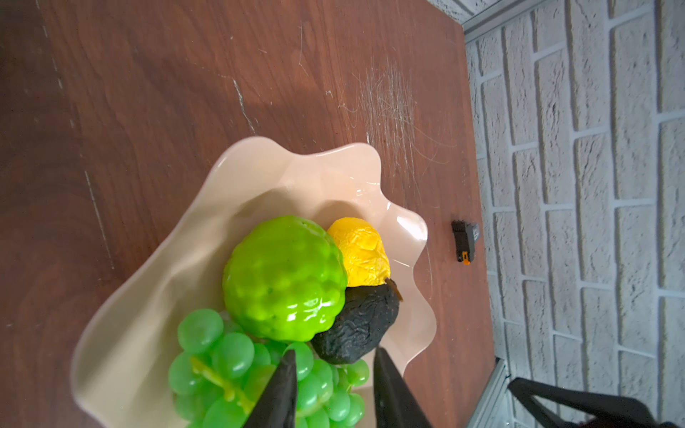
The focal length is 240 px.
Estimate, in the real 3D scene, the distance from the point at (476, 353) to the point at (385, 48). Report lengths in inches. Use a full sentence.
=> In the real scene, the point at (476, 353) and the point at (385, 48) are separated by 21.7 inches, point to point.
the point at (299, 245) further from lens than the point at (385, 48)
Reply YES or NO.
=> NO
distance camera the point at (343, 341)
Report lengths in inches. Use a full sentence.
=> The camera sees the point at (343, 341) at a depth of 7.0 inches.
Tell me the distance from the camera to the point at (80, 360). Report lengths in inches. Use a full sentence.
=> In camera coordinates, the point at (80, 360) has a depth of 3.2 inches.
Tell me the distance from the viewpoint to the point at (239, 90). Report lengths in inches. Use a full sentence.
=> Measured from the camera, the point at (239, 90) is 7.3 inches away.
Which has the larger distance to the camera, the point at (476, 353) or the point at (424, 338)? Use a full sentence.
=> For the point at (476, 353) versus the point at (424, 338), the deeper object is the point at (476, 353).
